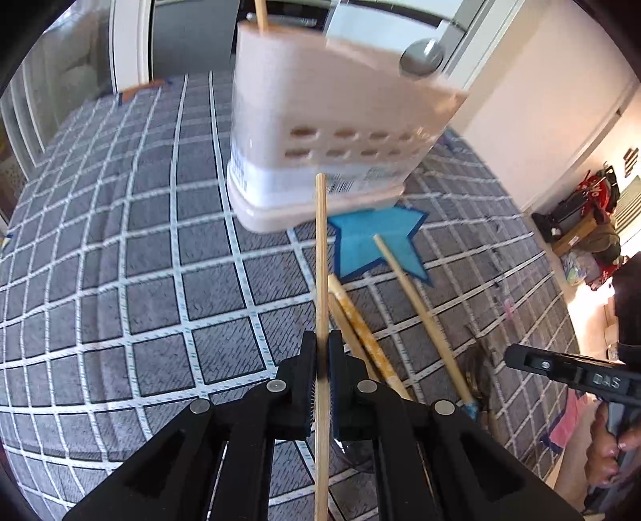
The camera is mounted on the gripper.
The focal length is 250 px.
- Where along the depth axis is the point at (474, 199), counting from the camera (millimeters)? Number only.
= 290
- Using depth, how far is the point at (287, 249) from the point at (474, 199) (millimeters)? Number only.
= 281
- Check whether the distance from the camera to the point at (123, 314) is below 50 mm. Write 1 for yes and 0 for no.
= 0
- Tell me the distance from the viewpoint to the point at (355, 277). In millimeters, please. Number only.
= 177
- Would the point at (463, 400) be more than 300 mm from the camera in this shot? Write 1 for yes and 0 for no.
= 0
- Which of the point at (403, 351) or the point at (365, 261) is the shorter distance from the camera?
= point at (403, 351)
